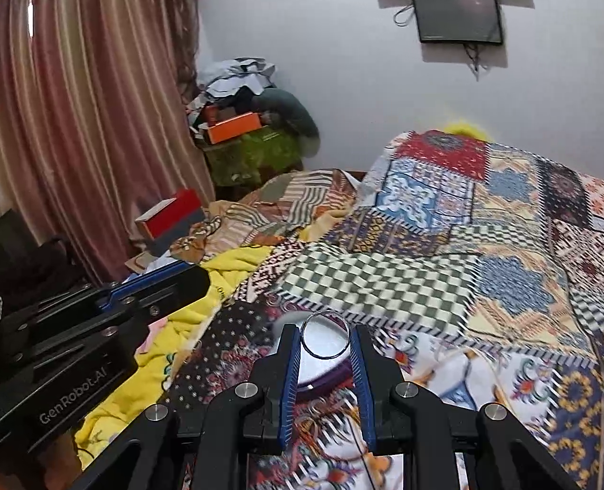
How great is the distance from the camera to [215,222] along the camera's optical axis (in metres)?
0.98

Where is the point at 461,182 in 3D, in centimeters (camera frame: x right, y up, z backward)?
(37.2, 15.2, -60.7)

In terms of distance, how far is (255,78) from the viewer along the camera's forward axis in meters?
1.44

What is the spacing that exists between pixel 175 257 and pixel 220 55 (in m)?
1.71

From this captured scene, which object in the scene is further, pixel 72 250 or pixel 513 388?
pixel 72 250

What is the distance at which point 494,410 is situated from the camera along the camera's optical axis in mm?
58

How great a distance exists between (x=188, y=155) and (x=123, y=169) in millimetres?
422

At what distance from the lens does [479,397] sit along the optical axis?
0.680ft

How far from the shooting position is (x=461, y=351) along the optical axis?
0.24m

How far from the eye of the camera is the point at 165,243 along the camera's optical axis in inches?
43.75

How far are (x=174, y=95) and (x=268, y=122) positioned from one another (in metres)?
0.69

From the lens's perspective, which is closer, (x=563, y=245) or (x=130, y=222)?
(x=563, y=245)

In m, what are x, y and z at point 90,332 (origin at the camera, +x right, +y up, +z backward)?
(-0.085, -0.033, -0.090)

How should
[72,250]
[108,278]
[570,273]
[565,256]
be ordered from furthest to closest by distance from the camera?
[108,278] > [72,250] > [565,256] > [570,273]

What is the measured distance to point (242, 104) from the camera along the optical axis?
1465mm

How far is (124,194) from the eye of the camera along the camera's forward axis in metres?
1.50

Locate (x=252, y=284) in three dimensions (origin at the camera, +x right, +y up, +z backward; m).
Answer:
(-0.076, -0.060, -0.443)

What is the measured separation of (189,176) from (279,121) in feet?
2.17

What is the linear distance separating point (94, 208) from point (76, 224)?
0.469 ft

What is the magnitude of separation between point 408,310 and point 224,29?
2.17 m

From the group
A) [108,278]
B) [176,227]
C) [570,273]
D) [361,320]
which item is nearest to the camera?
[361,320]

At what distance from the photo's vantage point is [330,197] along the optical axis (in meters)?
1.05

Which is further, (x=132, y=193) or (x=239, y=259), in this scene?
(x=132, y=193)
